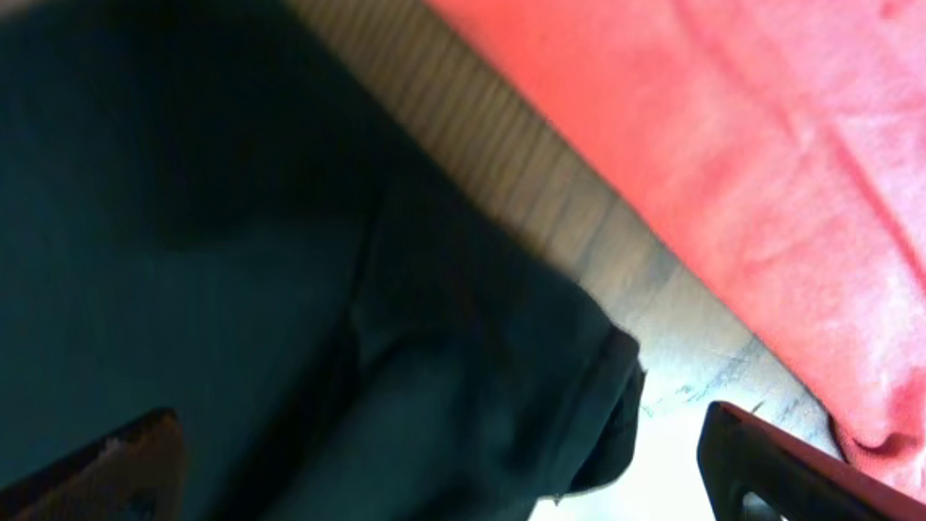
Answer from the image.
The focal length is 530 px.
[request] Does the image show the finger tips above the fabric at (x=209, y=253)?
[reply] no
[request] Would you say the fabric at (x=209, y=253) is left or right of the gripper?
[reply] left
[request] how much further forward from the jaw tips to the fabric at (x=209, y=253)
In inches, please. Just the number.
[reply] 3.4
